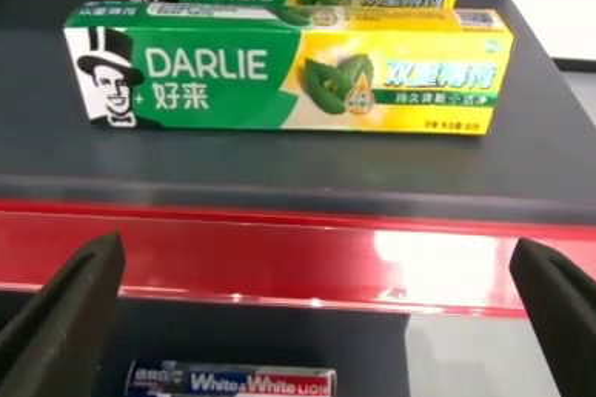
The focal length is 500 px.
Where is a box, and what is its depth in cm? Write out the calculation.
Position in the image: (184, 65)
Edge pixels: (74, 64), (502, 72)
Span in pixels = sqrt((502 - 74)^2 + (72 - 64)^2) = 428 px
True span ≈ 18.2 cm
Depth = focal length * true span / span in pixels = 500 * 18.2 / 428 = 21.3 cm
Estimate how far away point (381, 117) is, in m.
0.224
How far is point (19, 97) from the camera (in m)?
0.256
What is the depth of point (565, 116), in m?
0.241
